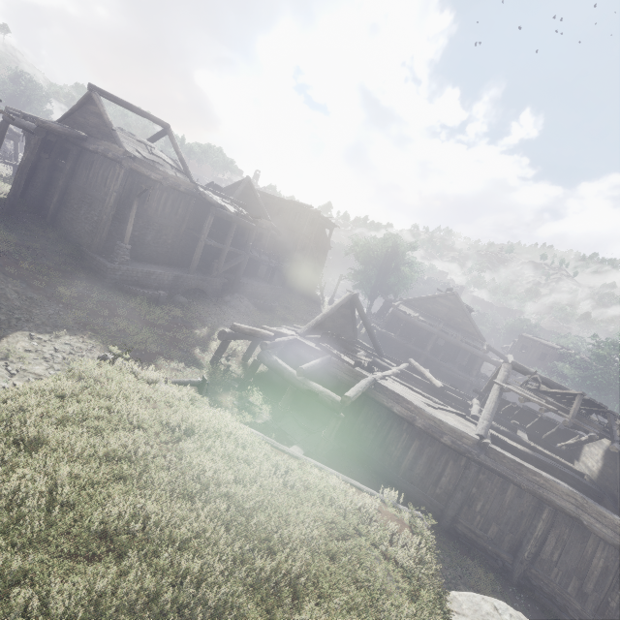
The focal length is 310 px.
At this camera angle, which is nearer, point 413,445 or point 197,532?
point 197,532

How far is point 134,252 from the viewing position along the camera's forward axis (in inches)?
785

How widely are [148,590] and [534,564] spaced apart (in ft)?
42.5

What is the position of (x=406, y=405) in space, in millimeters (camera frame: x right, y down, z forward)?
(4042, 4002, 13000)

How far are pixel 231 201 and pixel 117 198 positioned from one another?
8.08 meters

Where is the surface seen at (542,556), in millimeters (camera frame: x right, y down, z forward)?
(7712, 8195, 10305)

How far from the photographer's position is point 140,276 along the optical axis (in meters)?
18.2

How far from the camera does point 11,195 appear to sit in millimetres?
17688

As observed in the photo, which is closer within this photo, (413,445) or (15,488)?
(15,488)

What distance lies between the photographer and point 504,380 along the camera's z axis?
1446 cm

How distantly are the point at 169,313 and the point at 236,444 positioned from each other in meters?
14.0

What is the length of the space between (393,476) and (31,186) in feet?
94.3

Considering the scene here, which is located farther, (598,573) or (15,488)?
(598,573)

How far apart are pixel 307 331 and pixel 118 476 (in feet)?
41.9

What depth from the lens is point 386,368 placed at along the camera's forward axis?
18203mm

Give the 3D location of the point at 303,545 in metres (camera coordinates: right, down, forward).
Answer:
(-0.09, 3.40, 4.46)

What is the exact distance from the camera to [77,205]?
1881cm

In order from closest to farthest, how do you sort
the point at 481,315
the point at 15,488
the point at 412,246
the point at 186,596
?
the point at 186,596
the point at 15,488
the point at 412,246
the point at 481,315

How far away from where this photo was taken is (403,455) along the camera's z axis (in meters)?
12.8

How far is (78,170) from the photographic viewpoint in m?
19.1

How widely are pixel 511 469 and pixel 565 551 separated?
104 inches

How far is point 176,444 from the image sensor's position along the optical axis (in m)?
5.28

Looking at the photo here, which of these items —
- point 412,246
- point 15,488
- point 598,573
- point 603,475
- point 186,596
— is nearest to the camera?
point 186,596
